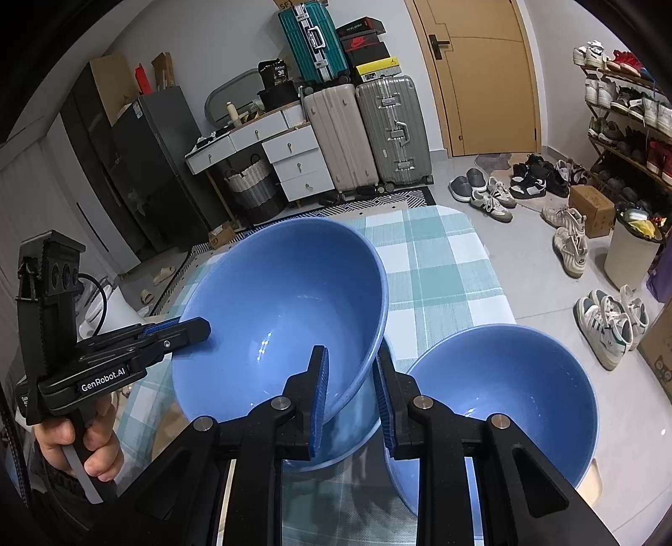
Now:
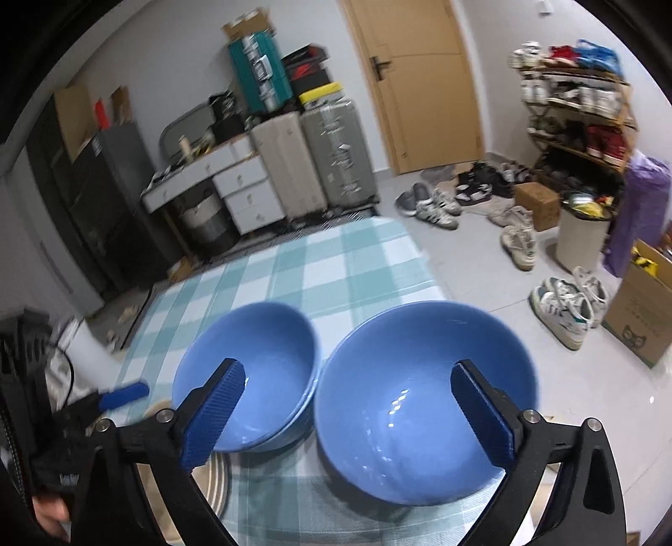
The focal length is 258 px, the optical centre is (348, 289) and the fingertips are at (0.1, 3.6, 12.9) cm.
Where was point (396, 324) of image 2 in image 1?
[475, 344]
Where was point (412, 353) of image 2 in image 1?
[486, 373]
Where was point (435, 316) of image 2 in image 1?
[514, 343]
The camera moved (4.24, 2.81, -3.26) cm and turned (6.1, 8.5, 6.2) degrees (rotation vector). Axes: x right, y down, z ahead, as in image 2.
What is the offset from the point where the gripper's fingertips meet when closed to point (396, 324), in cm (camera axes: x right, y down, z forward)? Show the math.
In image 1: (475, 344)
Lens distortion: too large to triangulate
Depth by eye: about 25.6 cm
Right of the camera = (x - centre x) * depth / focal length = (396 - 348) * 25.6 / 258 = 4.8 cm
Down from the camera = (y - centre y) * depth / focal length = (324 - 289) * 25.6 / 258 = 3.5 cm
Offset = (right, down, depth) - fingertips = (4.8, 3.5, 25.6) - (0.1, 3.6, 12.9) = (4.7, -0.1, 12.7) cm
Between the fingers? no
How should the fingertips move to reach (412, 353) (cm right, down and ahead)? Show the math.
In image 1: (486, 373)
Lens distortion: too large to triangulate
Depth by eye: about 26.2 cm
Right of the camera: about 6.8 cm
Down from the camera: about 6.8 cm
Offset = (right, down, depth) - fingertips = (6.8, 6.8, 26.2) - (0.1, 3.6, 12.9) = (6.7, 3.2, 13.3) cm
Between the fingers? no
